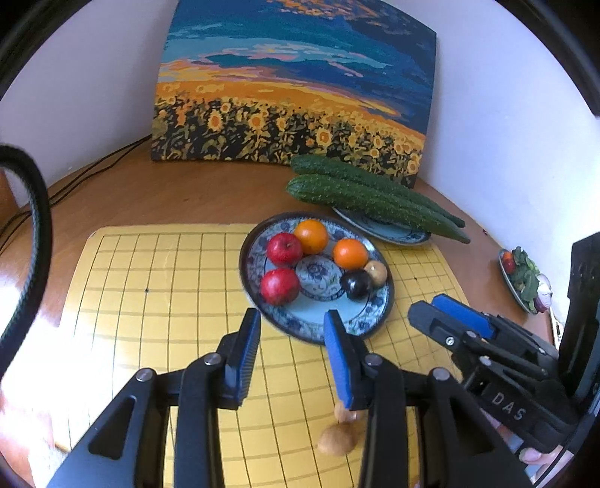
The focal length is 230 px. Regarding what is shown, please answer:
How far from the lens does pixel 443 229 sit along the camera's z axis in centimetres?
26.2

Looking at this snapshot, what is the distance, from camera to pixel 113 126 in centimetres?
27.0

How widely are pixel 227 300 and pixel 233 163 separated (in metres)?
0.237

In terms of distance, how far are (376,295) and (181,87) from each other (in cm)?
38.5

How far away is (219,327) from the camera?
16.7cm

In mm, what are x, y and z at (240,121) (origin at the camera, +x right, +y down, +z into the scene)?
(-75, -204, 300)

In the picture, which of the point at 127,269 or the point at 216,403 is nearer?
the point at 216,403

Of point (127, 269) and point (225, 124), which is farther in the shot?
point (225, 124)

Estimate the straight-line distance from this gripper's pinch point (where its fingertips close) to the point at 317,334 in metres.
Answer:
0.054

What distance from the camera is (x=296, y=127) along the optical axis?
0.321m

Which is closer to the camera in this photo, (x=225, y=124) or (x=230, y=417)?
(x=230, y=417)

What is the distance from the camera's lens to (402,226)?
0.302 metres

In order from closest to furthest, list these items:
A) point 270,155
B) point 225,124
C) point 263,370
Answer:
point 263,370
point 225,124
point 270,155

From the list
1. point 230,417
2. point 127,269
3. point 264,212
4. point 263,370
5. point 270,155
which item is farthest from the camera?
point 270,155

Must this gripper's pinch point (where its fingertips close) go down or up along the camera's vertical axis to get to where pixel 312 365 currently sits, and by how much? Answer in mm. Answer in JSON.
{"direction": "down", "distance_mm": 49}

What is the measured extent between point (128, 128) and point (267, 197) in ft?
1.012

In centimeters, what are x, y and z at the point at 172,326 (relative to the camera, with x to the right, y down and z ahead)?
(-9.2, 5.5, 15.7)

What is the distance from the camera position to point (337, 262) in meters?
0.214

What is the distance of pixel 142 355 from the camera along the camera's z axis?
0.443 ft

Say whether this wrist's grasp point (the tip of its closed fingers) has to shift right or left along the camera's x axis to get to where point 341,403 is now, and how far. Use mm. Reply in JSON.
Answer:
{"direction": "right", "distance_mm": 36}

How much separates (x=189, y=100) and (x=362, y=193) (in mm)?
285

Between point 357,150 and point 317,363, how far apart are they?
0.344 metres

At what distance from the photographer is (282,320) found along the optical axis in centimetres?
17.2

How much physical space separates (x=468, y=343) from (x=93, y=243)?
0.327 meters

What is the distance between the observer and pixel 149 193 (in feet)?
0.831

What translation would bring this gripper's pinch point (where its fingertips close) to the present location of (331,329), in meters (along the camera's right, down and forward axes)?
(0.020, -0.001, -0.029)

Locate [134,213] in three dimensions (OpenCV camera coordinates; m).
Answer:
(-0.186, -0.052, 0.226)
